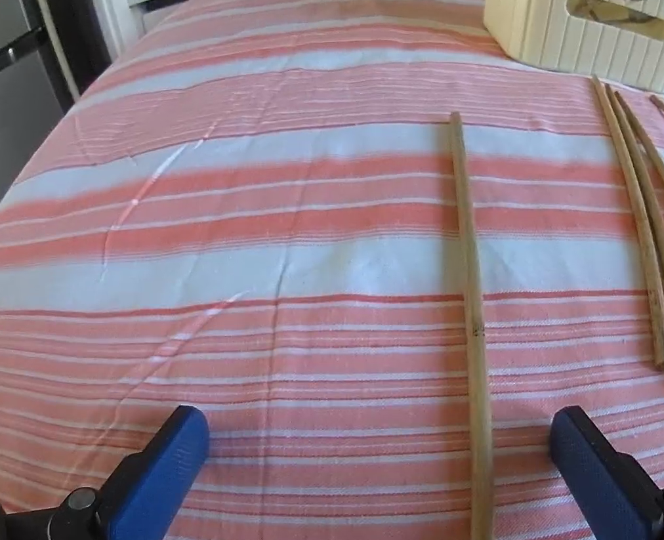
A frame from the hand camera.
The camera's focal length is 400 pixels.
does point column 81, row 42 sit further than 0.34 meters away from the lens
yes
